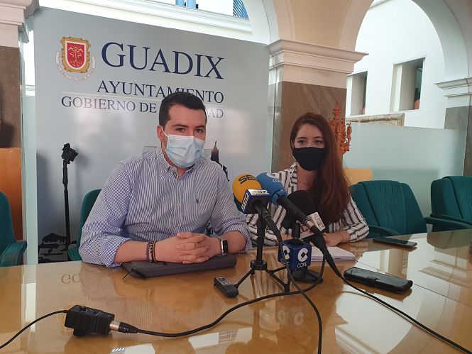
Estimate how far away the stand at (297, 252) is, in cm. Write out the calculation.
Edge pixels: (283, 221), (305, 283)
Real span parallel to the image plane ≈ 18.8 cm
Span in pixels = sqrt((305 - 283)^2 + (283 - 221)^2) = 66 px
Focal length ≈ 350 px
Depth = focal length * real span / span in pixels = 350 * 18.8 / 66 = 99.7 cm
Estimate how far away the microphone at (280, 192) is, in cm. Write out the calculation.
Edge pixels: (257, 175), (321, 231)
Real span parallel to the image plane ≈ 23.8 cm
Span in pixels = sqrt((321 - 257)^2 + (231 - 175)^2) = 85 px
Depth = focal length * real span / span in pixels = 350 * 23.8 / 85 = 98.0 cm
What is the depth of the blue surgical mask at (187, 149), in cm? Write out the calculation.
Edge pixels: (165, 148), (204, 148)
Real span parallel to the image plane ≈ 12.7 cm
Span in pixels = 204 - 165 = 39 px
Depth = focal length * real span / span in pixels = 350 * 12.7 / 39 = 114.0 cm
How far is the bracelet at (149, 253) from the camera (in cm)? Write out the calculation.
Edge pixels: (150, 241), (149, 261)
Real span parallel to the image plane ≈ 5.9 cm
Span in pixels = sqrt((150 - 149)^2 + (261 - 241)^2) = 20 px
Depth = focal length * real span / span in pixels = 350 * 5.9 / 20 = 103.2 cm
